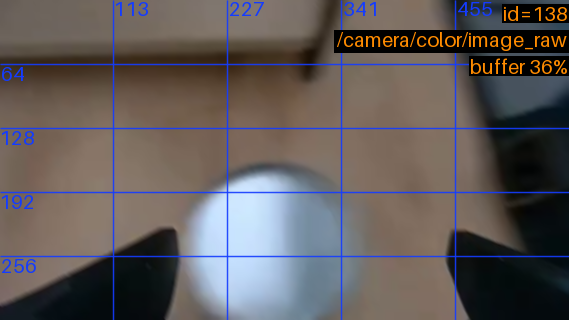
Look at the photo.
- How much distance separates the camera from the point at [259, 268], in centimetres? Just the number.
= 14.3
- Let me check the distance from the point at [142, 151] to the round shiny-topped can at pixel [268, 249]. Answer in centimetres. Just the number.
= 14.9
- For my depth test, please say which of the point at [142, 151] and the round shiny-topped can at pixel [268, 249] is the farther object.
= point at [142, 151]
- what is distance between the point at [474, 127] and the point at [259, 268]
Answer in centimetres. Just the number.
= 23.7
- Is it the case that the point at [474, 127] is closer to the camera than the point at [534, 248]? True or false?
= false
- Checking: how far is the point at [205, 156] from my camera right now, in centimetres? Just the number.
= 26.5
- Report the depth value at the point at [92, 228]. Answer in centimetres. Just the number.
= 23.3
